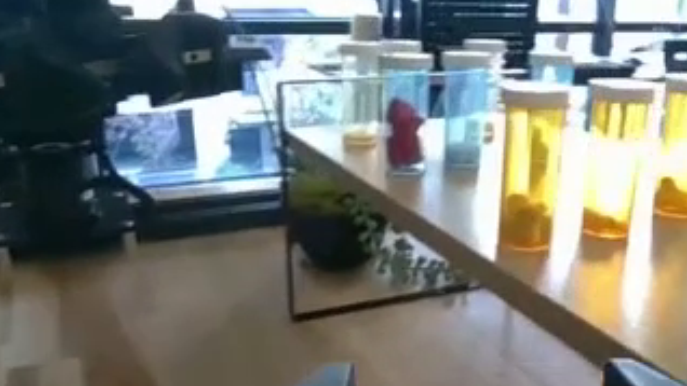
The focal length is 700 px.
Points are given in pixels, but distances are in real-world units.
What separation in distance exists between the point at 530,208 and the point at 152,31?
36.0 cm

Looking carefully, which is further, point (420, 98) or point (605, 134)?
point (420, 98)

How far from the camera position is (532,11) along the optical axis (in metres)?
2.479

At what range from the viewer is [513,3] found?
2.445 m

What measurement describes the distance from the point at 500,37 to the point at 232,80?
6.788ft

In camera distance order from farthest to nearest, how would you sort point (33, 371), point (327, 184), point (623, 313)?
1. point (327, 184)
2. point (33, 371)
3. point (623, 313)

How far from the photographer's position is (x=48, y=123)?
498 mm

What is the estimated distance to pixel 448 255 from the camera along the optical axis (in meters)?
0.285

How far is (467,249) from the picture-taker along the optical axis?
27.0cm

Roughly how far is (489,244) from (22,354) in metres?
0.362

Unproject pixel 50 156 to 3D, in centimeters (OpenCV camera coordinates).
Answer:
(-26.0, -3.1, 66.9)

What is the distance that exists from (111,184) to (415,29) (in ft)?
6.085

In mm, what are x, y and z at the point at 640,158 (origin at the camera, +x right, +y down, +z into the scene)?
(117, -14, 268)

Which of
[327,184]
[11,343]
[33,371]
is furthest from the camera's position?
[327,184]

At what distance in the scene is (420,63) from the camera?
36.0 centimetres

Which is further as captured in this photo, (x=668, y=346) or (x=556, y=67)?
(x=556, y=67)

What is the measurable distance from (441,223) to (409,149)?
84 millimetres

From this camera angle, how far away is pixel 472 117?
0.387 m

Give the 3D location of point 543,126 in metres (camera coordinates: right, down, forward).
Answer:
(0.073, -0.024, 0.251)

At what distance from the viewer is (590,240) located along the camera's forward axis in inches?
10.77

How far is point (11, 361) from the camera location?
0.486 meters

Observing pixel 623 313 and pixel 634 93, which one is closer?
pixel 623 313

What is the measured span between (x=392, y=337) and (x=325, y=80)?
7.41 inches
